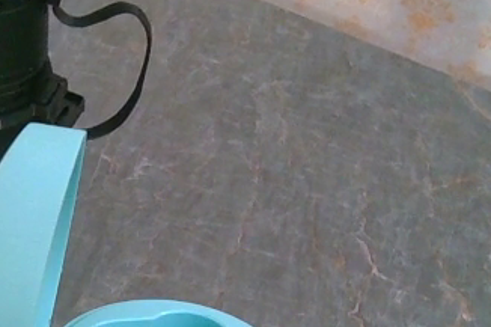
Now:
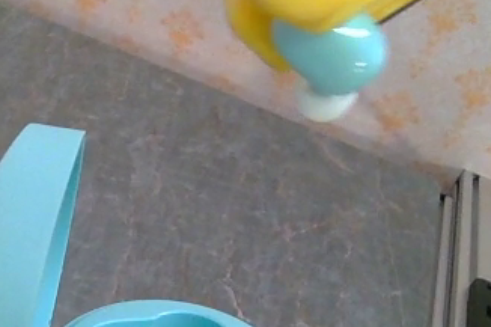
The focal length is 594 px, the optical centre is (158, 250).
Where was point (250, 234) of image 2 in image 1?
[386, 186]
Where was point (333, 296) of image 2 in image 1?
[481, 257]
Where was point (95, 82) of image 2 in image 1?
[217, 25]
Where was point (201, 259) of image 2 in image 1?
[331, 211]
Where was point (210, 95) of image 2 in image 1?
[339, 40]
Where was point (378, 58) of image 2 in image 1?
moved
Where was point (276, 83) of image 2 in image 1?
[414, 27]
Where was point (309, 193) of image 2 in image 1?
[452, 145]
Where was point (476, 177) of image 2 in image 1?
out of view
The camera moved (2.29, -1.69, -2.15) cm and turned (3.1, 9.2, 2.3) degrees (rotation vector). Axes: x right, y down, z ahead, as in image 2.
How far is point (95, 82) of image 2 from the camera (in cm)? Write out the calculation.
Match in image 1: (217, 25)
Lens distortion: small
Without the rotation = (217, 25) rotated by (-3.1, -9.2, -2.3) degrees = (113, 61)
Parallax in y = 61 - 82 = -21 px
Pixels from centre = 61 - 250 = -189 px
Depth = (focal length * move down - pixels from centre * move ahead) / parallax = (594 * (-1.69) - (-189) * (-2.15)) / (-21) = (-1003.86 - 406.35) / (-21) = -1410.21 / (-21) = 67.2 cm
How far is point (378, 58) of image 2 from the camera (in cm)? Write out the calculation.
Match in image 1: it moved, so can't triangulate
Depth by eye ~ 10.5 cm
